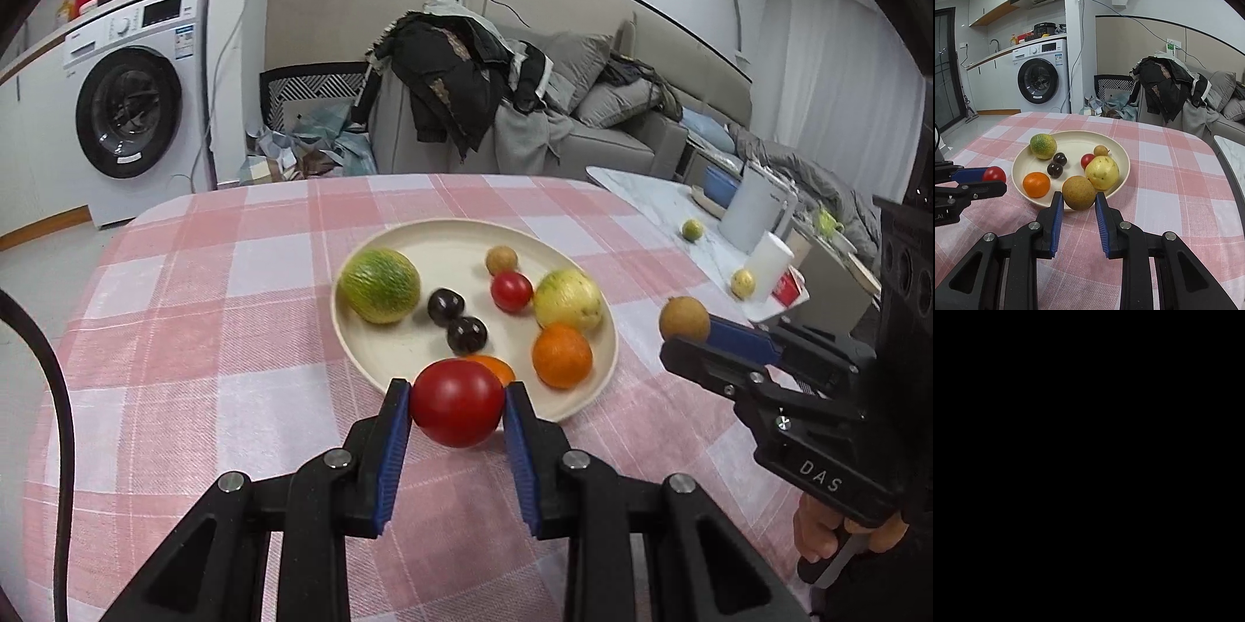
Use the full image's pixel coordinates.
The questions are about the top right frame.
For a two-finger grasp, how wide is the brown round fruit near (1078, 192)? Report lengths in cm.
Roughly 2.7 cm.

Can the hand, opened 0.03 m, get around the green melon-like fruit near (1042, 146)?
No.

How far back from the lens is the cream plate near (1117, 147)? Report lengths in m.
Roughly 0.267 m.

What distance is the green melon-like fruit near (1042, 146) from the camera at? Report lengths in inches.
Roughly 10.0 in.

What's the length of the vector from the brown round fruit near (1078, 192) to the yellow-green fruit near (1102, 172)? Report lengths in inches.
Roughly 3.5 in.

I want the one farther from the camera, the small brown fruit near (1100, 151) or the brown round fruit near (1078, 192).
The small brown fruit.

